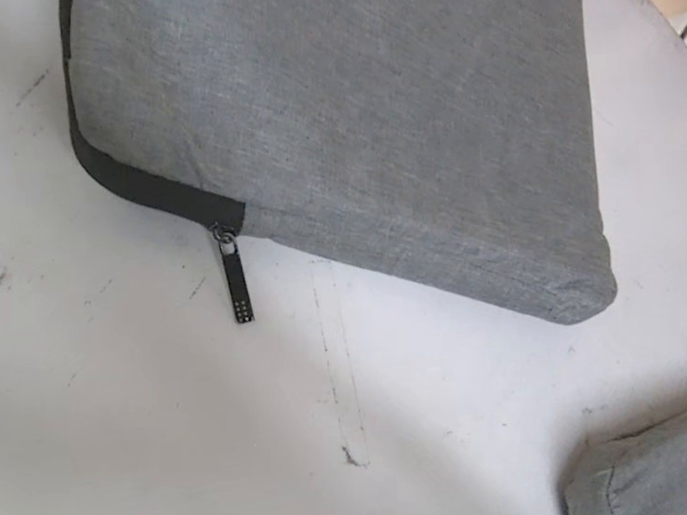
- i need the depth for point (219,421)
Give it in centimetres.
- Roughly 23.9 centimetres from the viewpoint.
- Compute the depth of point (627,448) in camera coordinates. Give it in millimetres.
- Around 329 millimetres.
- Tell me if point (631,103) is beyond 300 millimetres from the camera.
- yes
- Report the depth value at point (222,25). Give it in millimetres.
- It's about 248 millimetres away.
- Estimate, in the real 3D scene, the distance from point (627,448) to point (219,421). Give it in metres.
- They're about 0.216 metres apart.
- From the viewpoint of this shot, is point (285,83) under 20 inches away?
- yes
